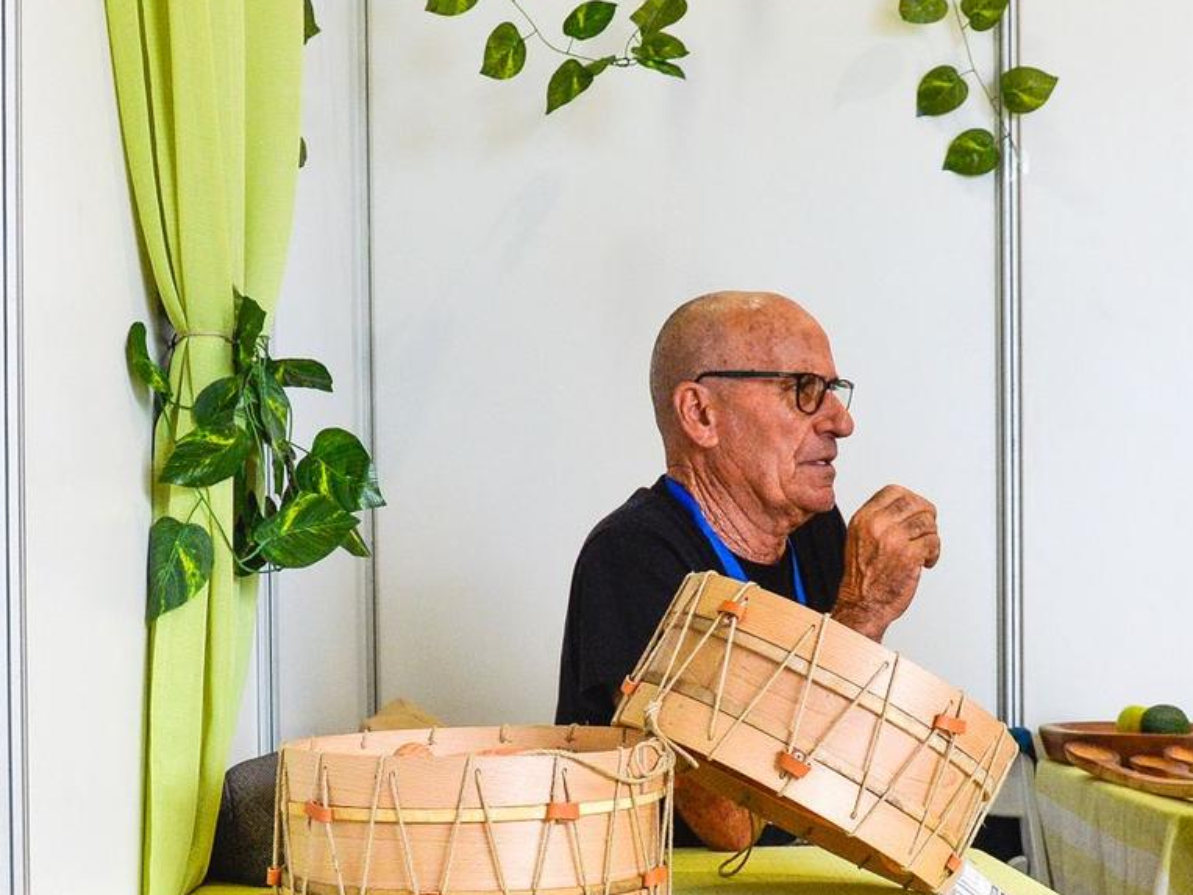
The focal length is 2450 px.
1. Estimate how far from the lens the wooden drum at x=475, y=836 is.
around 1.96m
2. What's the camera depth reading for pixel x=561, y=844?
around 1.98m
3. Could you estimate how far the drum on table at x=819, y=730 is from the camera?
around 2.06m
4. Judge whether pixel x=584, y=798 lies more than 1m away from the camera.
yep
5. Can you tell how far pixel x=411, y=802 is from the camera?
around 1.95m
6. Compute the norm of the vector from the wooden drum at x=475, y=836 to the drum on table at x=819, y=730.
around 0.31m
7. Is the camera more than 5.2m away from pixel x=170, y=278?
nope
